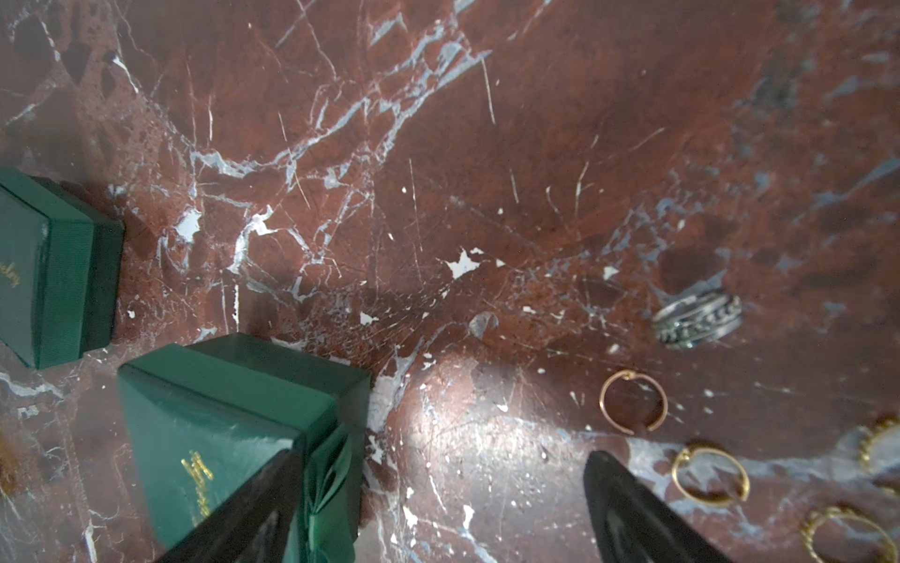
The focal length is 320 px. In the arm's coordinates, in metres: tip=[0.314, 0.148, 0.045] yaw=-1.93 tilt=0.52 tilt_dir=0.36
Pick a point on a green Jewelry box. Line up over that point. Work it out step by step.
Green Jewelry box: pixel (61, 243)
Going straight down, the gripper lands at: (472, 407)
Offset right in the image: about -0.218 m
Offset up in the image: about 0.062 m
Image right, in the arm's axes = (cos(yaw), sin(yaw)) = (cos(-1.93), sin(-1.93)) = (-0.352, -0.936)
Image up, in the arm's axes = (-sin(yaw), cos(yaw)) = (0.936, -0.352)
Move = offset right * image right + offset up * image up = -0.218 * (-0.352, -0.936) + 0.062 * (0.936, -0.352) = (0.135, 0.182) m
Target = tip + move = (0.314, 0.148) + (0.135, 0.182) = (0.449, 0.330) m
Length of the move = sqrt(0.135^2 + 0.182^2) = 0.227 m
Lined up already (within 0.02 m)? 0.227 >= 0.02, so no
